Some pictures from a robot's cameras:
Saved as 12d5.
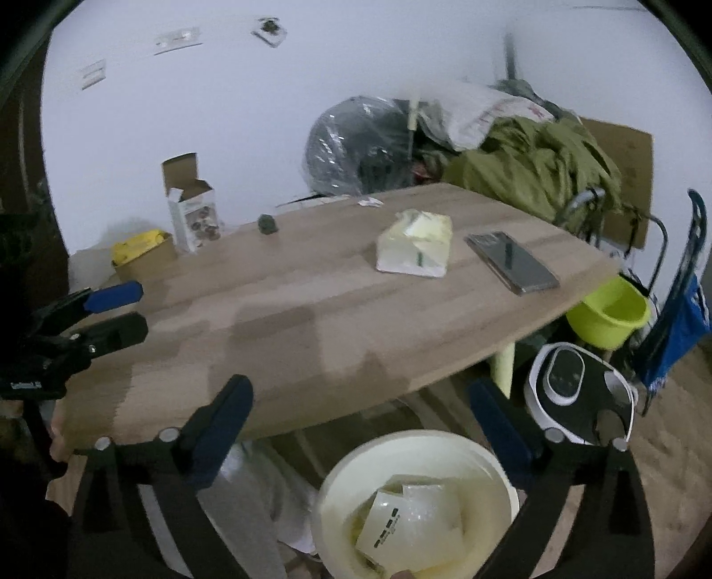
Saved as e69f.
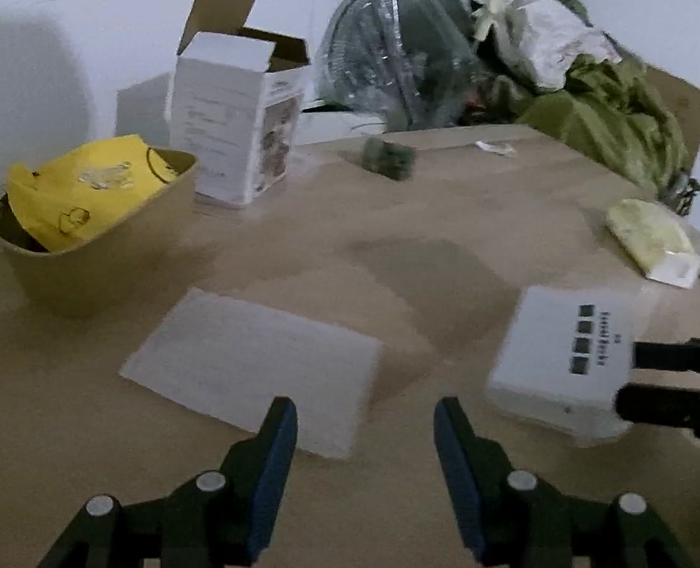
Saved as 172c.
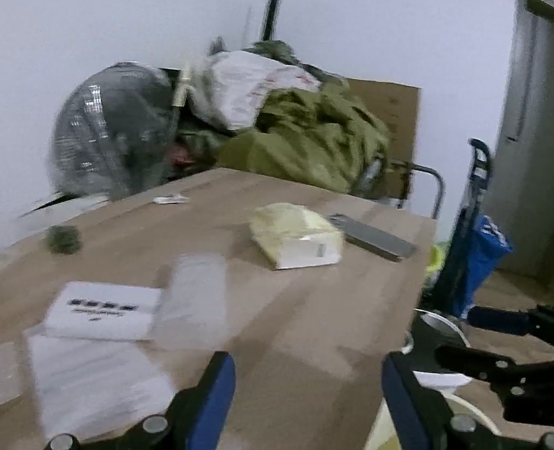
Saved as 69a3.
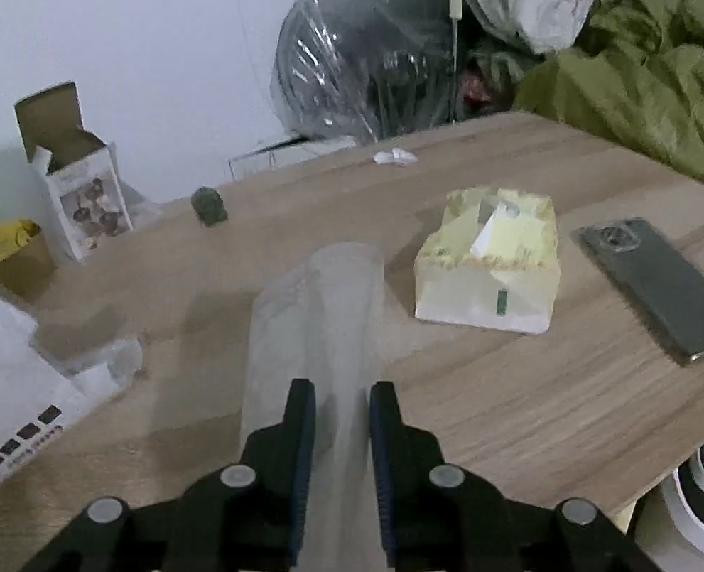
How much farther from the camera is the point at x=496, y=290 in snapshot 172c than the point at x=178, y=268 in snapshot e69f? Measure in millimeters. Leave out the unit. 1644
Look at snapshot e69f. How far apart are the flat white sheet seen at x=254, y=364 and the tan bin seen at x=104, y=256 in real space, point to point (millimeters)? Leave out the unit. 115
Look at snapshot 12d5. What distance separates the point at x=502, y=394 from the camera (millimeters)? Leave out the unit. 89
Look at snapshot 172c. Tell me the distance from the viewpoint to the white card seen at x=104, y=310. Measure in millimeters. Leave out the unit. 280
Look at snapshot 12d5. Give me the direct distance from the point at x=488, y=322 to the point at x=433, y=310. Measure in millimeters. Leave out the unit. 62
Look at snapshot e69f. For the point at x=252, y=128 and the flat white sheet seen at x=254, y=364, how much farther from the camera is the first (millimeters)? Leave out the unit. 83
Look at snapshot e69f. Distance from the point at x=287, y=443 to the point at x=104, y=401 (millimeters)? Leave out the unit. 132
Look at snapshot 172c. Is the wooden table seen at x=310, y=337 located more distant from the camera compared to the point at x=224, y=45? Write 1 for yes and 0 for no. 0
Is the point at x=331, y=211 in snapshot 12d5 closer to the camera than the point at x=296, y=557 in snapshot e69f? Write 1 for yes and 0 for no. 0
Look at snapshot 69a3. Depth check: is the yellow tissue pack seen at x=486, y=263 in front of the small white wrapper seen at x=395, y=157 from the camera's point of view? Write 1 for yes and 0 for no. 1
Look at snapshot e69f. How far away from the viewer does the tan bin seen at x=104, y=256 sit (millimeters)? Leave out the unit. 201
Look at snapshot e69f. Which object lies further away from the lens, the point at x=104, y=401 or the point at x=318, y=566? point at x=104, y=401
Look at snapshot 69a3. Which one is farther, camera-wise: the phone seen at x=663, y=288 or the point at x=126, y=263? point at x=126, y=263
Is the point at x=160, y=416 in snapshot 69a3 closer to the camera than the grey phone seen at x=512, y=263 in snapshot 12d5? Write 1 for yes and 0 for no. 1
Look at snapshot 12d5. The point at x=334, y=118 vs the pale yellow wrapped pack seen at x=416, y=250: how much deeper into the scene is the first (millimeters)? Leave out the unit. 430
